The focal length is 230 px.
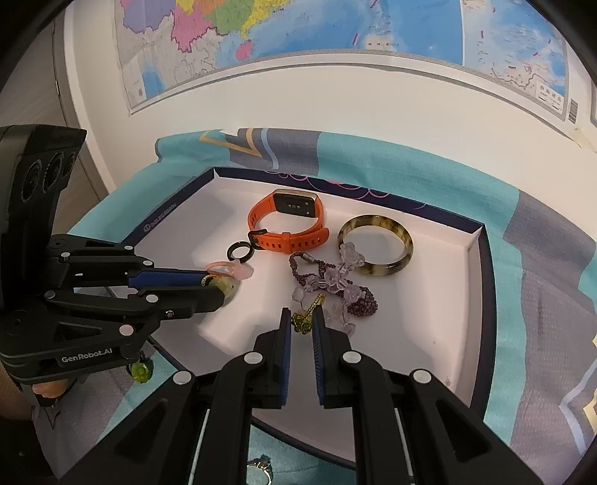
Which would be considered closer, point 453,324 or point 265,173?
point 453,324

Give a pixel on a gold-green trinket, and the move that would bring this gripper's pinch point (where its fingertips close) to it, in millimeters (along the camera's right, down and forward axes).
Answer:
(304,321), offset (2, 1, 0)

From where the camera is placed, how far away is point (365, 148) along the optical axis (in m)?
0.237

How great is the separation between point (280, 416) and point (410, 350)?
0.086 m

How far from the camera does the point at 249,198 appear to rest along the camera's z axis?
0.240 meters

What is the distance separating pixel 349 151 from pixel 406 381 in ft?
0.816

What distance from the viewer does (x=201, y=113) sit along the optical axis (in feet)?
1.102

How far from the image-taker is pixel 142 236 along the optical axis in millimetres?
192

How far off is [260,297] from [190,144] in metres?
0.381

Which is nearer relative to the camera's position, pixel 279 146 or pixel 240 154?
pixel 279 146

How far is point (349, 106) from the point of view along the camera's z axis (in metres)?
0.224

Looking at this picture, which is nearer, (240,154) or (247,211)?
(247,211)

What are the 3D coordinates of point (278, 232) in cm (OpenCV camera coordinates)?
(-1.9, -2.3, 20.1)

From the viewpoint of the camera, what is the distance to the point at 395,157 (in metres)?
0.223

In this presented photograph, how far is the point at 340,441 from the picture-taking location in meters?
0.090

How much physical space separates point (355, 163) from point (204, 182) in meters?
0.182

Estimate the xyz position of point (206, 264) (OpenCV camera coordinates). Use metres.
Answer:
(-0.079, 0.006, 0.183)

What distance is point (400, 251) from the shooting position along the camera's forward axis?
0.172 metres
